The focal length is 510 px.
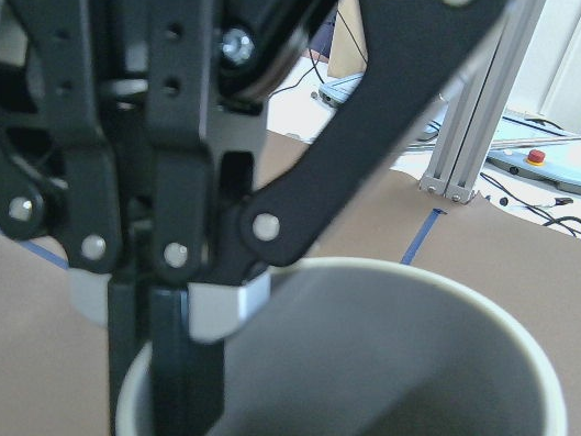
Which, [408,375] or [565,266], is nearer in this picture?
[408,375]

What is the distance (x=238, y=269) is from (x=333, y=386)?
71 mm

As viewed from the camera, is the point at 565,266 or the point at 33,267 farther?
the point at 565,266

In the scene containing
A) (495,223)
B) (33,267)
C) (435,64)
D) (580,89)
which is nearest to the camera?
(435,64)

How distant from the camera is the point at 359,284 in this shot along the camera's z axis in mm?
137

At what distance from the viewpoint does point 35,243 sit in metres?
0.499

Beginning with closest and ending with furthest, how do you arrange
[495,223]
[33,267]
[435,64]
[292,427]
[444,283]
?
[435,64] → [444,283] → [292,427] → [33,267] → [495,223]

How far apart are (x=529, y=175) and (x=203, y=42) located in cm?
99.7

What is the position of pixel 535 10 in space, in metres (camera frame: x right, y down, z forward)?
(0.250, -0.212, 0.531)

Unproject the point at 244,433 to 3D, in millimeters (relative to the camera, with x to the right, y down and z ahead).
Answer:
(-14, 65, 152)

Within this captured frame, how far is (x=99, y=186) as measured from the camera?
105 mm

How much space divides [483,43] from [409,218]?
561mm

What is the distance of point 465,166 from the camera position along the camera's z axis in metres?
0.634

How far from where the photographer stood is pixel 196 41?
0.088 meters

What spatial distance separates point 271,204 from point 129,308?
0.136 ft

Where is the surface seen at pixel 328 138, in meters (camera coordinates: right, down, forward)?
(0.007, -0.014, 0.090)

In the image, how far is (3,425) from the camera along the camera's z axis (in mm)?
339

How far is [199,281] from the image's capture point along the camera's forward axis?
0.347 ft

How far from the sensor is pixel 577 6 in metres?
2.102

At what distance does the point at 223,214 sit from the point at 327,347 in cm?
6.5

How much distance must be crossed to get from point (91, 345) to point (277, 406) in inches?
11.77

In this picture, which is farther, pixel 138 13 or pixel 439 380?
pixel 439 380

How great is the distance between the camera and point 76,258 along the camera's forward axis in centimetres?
11.2
